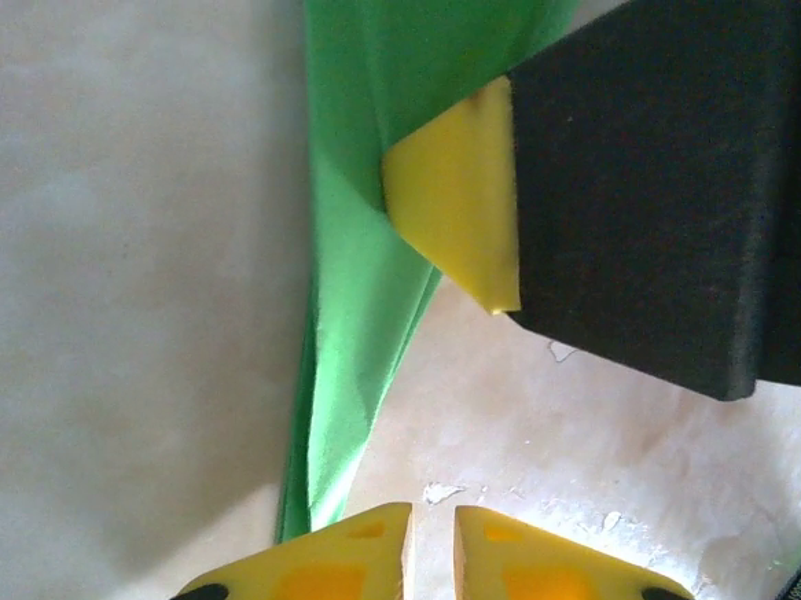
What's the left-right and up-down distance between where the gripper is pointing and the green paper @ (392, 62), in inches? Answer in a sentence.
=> Relative to where the gripper currently aims, the green paper @ (392, 62) lies 0.3 in left and 2.9 in up.
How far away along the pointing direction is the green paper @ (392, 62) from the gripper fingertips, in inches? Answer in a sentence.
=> The gripper's remaining advance to be level with the green paper @ (392, 62) is 1.8 in.
